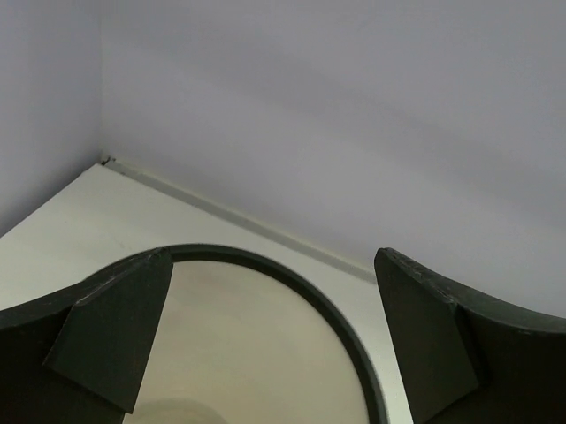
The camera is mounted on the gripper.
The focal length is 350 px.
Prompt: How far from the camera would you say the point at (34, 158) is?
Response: roughly 47.0 cm

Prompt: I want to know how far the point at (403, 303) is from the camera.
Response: roughly 11.7 cm

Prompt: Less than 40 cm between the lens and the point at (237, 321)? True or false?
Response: true

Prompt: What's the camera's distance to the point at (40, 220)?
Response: roughly 47.8 cm

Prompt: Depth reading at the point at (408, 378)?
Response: roughly 11.3 cm

